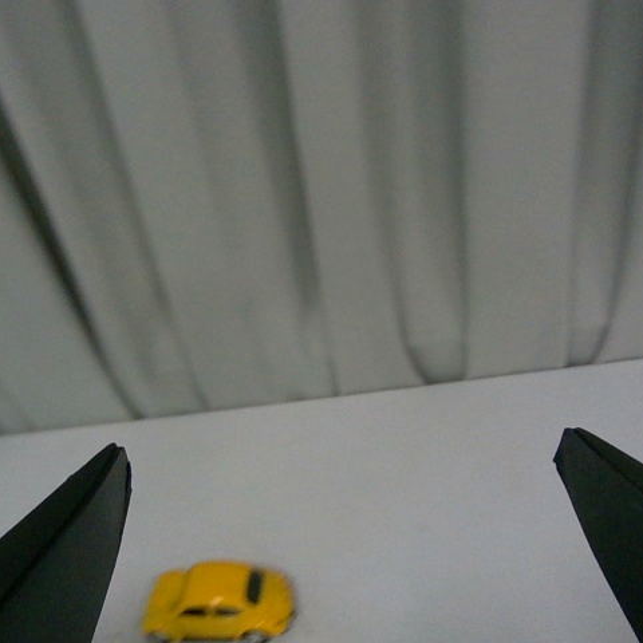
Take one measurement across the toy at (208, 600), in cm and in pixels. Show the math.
Physical size ≈ 10.6 cm
Endpoints: (148, 603), (294, 597)
Apparent size = √((294 - 148)² + (603 - 597)²) = 146 px
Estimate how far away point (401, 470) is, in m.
0.463
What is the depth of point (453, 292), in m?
0.485
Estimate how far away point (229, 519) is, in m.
0.458
